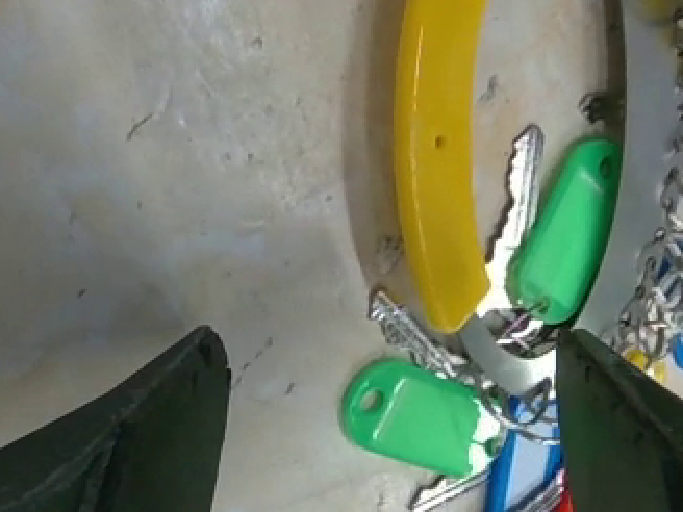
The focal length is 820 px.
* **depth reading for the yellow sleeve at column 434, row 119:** 0.161m
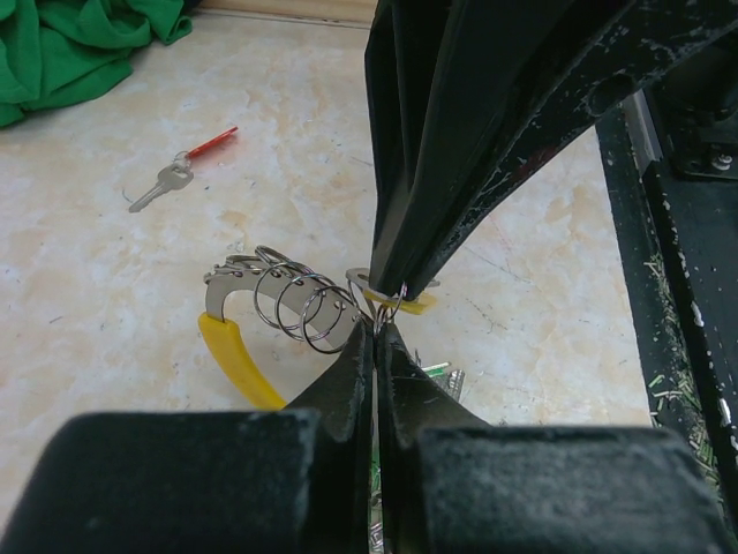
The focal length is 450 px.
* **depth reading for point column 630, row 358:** 0.272m
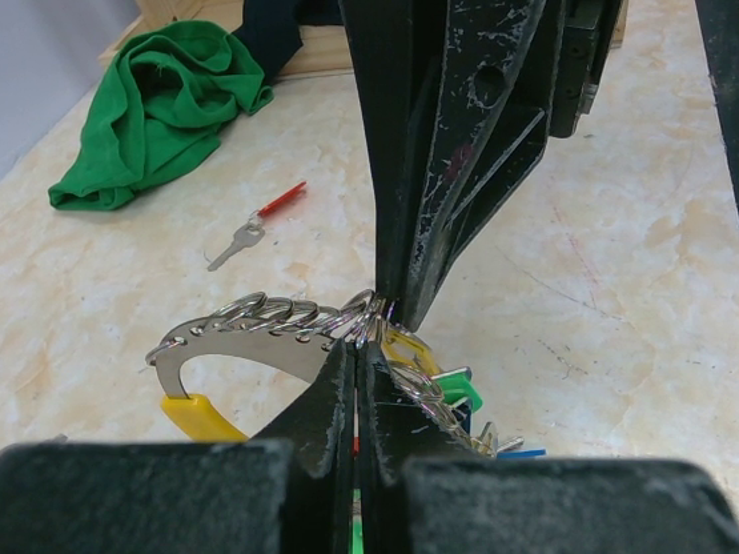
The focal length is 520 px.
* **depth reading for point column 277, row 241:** 0.400m
